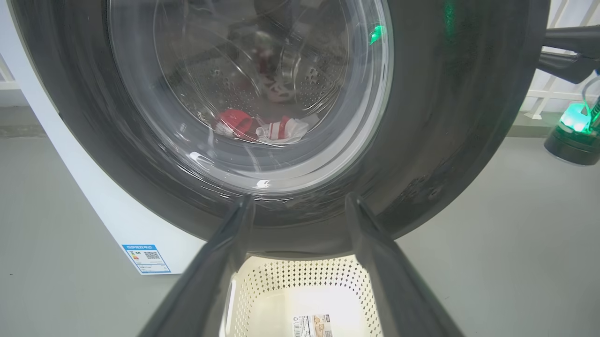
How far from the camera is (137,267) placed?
0.53 m

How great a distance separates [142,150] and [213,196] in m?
0.12

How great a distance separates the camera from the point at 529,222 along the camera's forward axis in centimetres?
76.3

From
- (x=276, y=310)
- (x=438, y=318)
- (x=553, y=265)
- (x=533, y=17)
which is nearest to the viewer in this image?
(x=438, y=318)

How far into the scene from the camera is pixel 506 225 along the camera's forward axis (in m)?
0.74

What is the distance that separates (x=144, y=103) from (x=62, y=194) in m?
0.84

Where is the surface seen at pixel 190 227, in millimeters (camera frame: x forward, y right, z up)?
(357, -173, -73)

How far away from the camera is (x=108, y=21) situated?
25.0 centimetres

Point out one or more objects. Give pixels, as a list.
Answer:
- steel drum (318, 84)

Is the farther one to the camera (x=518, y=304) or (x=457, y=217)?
(x=457, y=217)

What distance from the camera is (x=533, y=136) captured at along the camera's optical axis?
130.3 centimetres

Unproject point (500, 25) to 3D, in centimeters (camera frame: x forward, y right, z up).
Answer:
(16.1, 14.8, 11.6)

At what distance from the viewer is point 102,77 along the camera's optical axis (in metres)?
0.27

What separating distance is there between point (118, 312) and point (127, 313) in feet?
0.07

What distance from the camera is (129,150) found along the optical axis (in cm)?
31.4

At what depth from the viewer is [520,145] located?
1222mm

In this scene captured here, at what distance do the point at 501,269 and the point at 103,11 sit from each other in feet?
3.17

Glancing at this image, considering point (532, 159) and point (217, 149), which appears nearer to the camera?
point (217, 149)
